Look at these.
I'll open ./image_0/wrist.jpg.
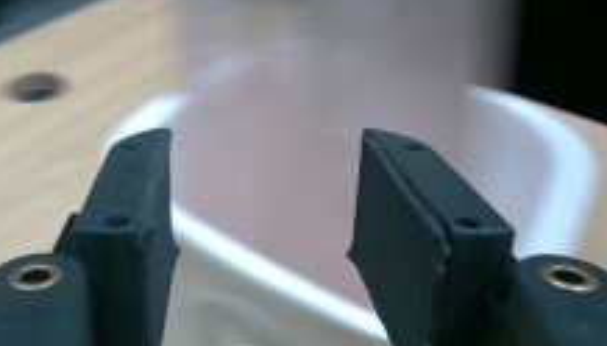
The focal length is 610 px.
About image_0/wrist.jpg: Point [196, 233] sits 15.7 cm from the camera.
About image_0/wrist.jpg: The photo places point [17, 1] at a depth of 200.2 cm.
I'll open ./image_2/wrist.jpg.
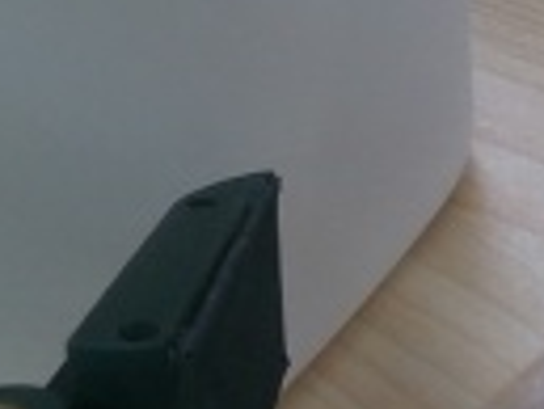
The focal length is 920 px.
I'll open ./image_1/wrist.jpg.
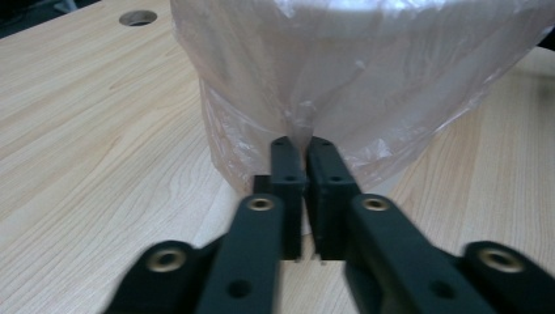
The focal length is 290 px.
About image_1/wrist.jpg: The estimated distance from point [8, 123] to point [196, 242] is 21.3 cm.
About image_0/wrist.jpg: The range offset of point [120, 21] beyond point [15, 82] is 10.5 cm.
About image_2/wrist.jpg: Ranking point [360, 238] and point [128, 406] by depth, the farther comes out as point [360, 238].
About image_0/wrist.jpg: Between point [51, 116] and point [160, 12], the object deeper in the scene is point [160, 12].
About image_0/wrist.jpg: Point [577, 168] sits 20.0 cm from the camera.
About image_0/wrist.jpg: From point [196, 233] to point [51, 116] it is 34.5 cm.
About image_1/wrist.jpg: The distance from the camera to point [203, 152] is 23.8 cm.
